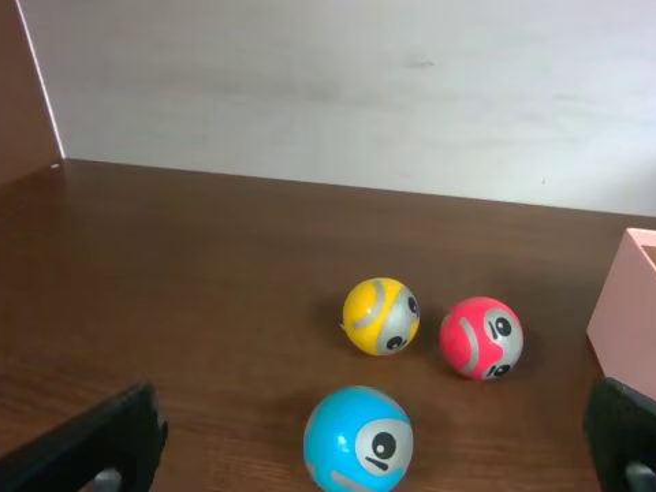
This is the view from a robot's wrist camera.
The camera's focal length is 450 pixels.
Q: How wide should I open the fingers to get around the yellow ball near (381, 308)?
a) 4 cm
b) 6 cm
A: b)
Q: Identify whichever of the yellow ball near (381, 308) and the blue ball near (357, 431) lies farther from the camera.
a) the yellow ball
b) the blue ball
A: a)
